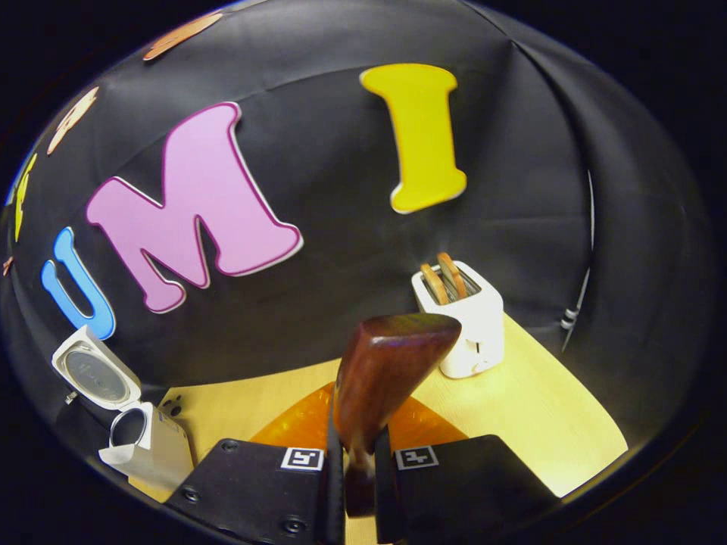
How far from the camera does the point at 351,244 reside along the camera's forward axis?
41.6cm

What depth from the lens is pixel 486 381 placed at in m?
0.359

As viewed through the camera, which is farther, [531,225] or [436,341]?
[531,225]

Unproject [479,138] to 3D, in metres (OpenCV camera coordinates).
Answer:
(0.222, -0.286, 0.354)

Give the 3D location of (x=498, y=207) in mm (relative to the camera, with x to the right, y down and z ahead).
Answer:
(279, -154, 430)

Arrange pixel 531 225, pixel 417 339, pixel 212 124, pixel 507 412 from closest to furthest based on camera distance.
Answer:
pixel 417 339 → pixel 212 124 → pixel 507 412 → pixel 531 225

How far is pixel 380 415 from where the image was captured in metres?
0.069

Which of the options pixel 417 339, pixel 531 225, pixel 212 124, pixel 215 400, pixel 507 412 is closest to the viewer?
pixel 417 339

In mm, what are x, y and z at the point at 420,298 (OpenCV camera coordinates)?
(103, 53, 426)

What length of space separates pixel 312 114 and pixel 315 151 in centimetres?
6.6

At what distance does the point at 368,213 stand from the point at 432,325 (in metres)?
0.345

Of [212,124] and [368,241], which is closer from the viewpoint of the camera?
[212,124]

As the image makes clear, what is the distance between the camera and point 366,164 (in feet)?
1.112

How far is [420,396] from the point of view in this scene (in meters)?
0.389

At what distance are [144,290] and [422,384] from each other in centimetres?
57.5

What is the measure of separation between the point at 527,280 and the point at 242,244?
0.602 meters

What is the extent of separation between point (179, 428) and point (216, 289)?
0.476 metres

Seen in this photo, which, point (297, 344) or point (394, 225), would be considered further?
point (297, 344)

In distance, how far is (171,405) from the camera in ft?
1.613

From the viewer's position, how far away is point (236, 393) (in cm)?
52.1

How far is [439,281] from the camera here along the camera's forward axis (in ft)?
1.297

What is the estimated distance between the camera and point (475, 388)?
356 mm

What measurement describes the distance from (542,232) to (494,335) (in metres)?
0.293
